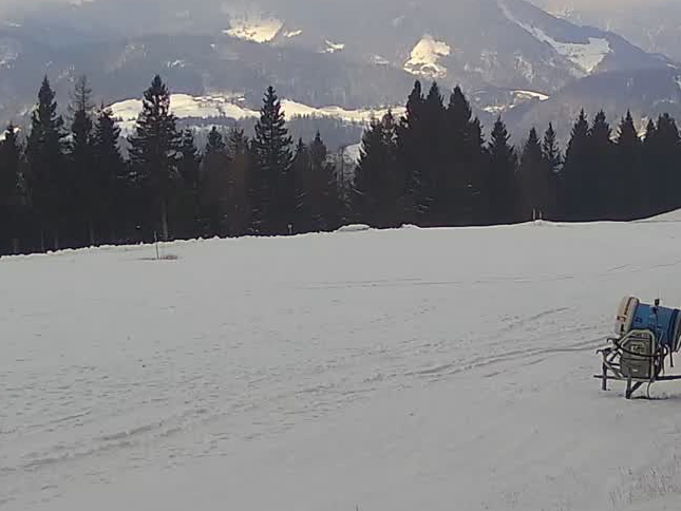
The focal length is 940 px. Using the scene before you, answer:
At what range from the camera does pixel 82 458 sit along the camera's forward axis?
49.8 ft

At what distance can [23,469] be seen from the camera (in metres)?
14.7

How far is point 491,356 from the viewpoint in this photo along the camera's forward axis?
853 inches

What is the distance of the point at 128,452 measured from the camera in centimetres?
1547

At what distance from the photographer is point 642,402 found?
54.8 ft
